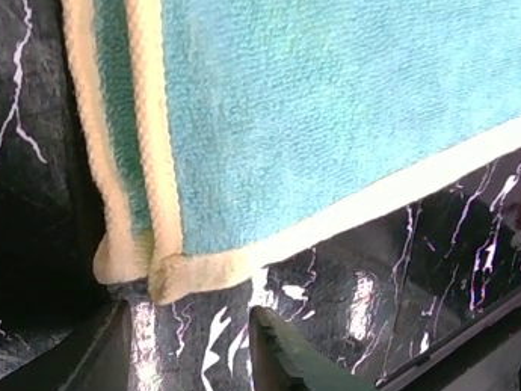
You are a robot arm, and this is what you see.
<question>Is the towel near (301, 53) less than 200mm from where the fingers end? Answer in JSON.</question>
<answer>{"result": true}</answer>
